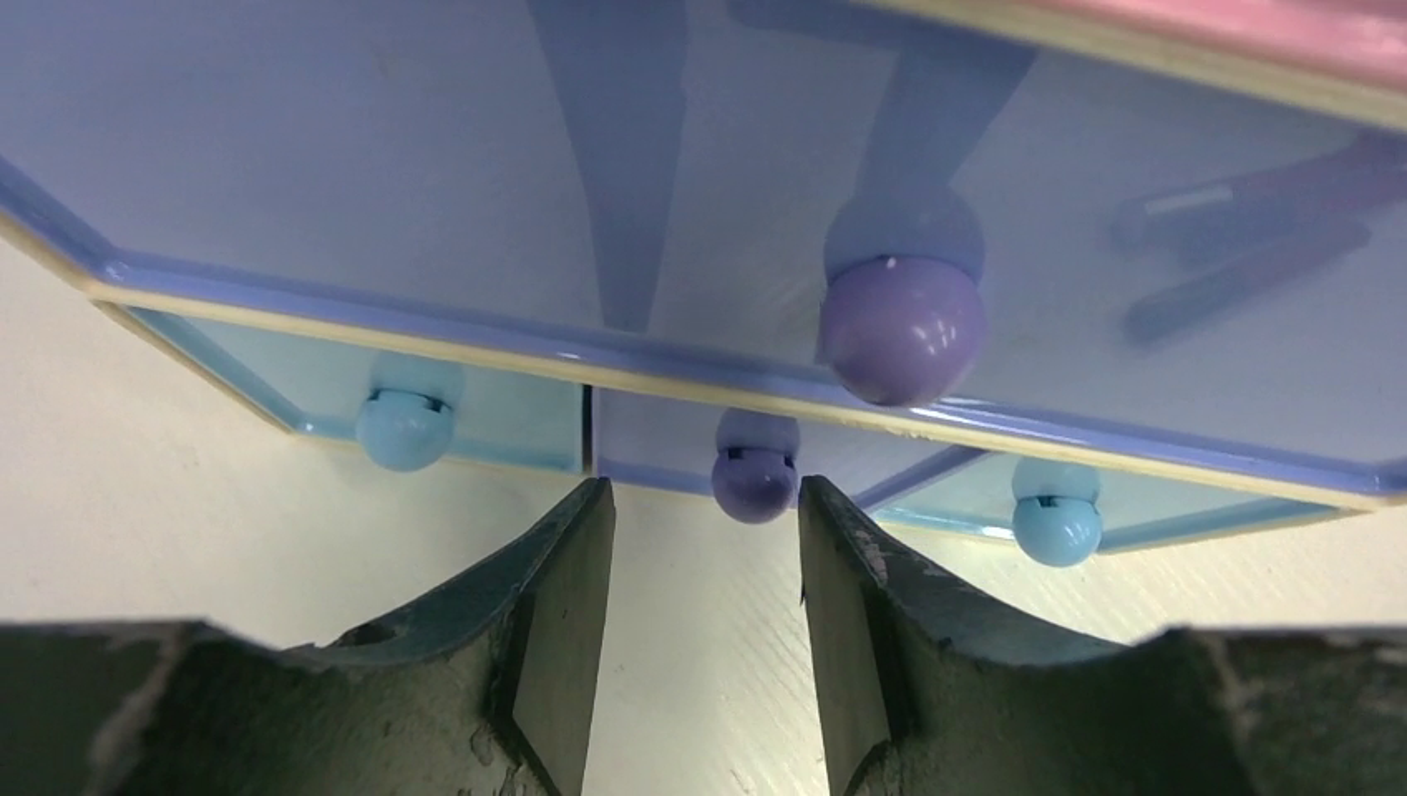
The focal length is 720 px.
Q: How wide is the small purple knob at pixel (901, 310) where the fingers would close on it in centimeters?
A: 1.9 centimeters
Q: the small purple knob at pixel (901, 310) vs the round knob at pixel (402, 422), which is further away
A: the round knob
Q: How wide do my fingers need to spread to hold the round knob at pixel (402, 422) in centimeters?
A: 1.9 centimeters
